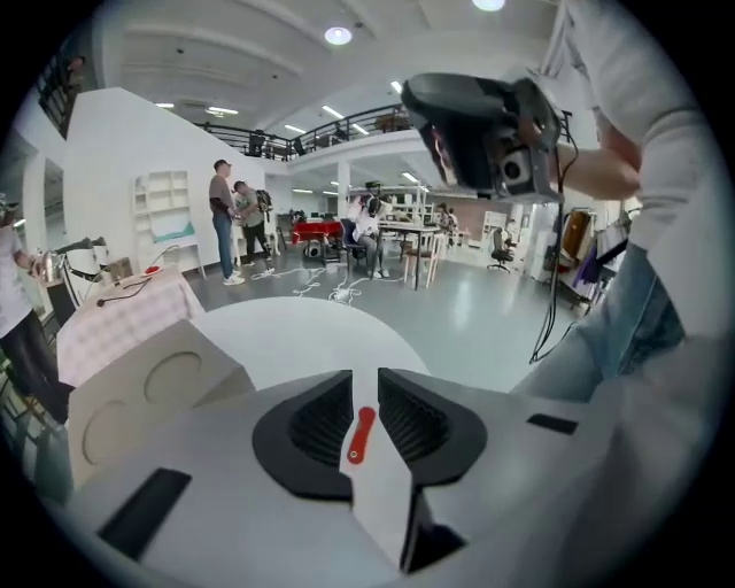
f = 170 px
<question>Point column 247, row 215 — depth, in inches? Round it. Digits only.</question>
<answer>93</answer>
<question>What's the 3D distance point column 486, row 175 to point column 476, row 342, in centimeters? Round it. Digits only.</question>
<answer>143</answer>
